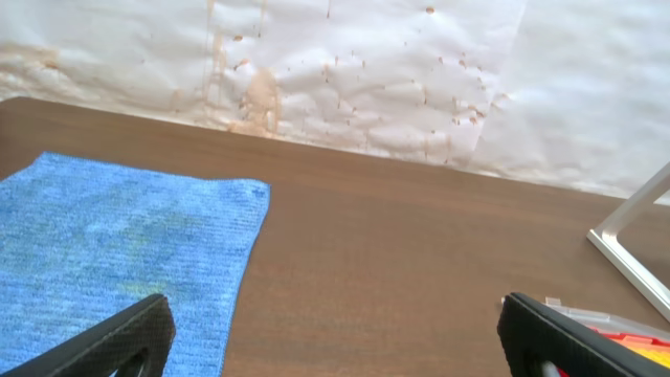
> Checking: how far is the point at column 584, row 222 from the point at column 107, row 212 in centimetres? Format: JSON
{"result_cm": 66.7}
> At what distance from the camera does the point at column 197, row 163 appear in centimetres? Format: JSON
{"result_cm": 48.7}
> What's the z-distance of the point at column 622, row 47 from the camera in centimetres? Format: JSON
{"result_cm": 53.4}
> Is the point at column 171, row 173 nearer to the camera than the point at column 107, row 212, or the other way round? Format: JSON
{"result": "point at column 107, row 212"}
> Seen from the camera, which is farther off, the point at column 28, row 139 or the point at column 582, row 56? Format: JSON
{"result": "point at column 582, row 56"}
